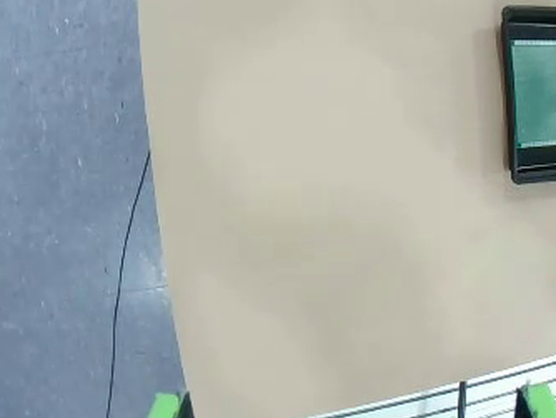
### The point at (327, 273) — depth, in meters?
0.599 m

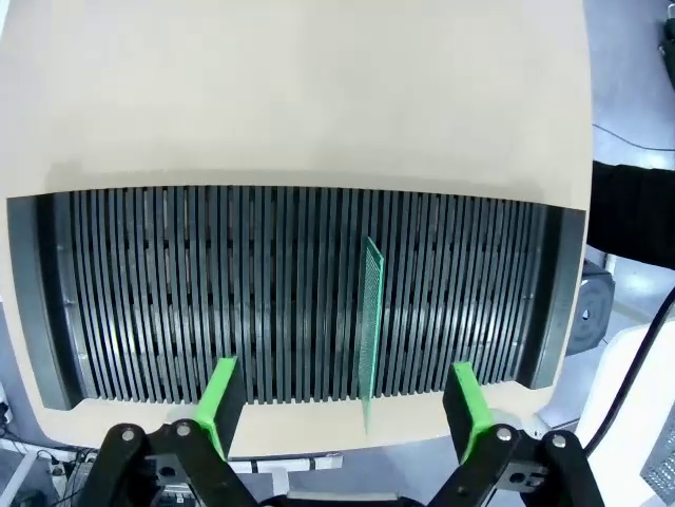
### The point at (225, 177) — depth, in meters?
0.275 m

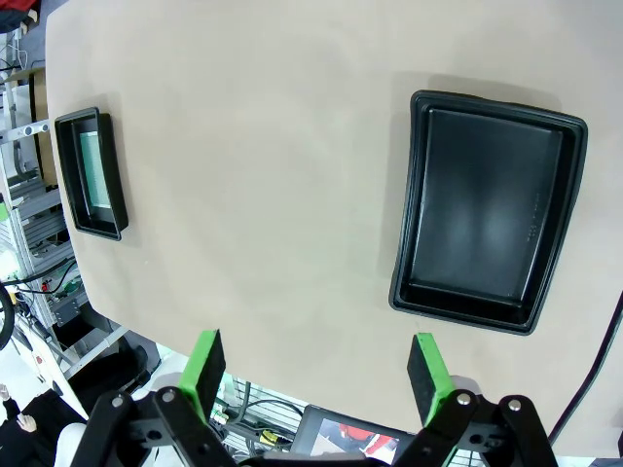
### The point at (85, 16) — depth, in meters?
0.351 m

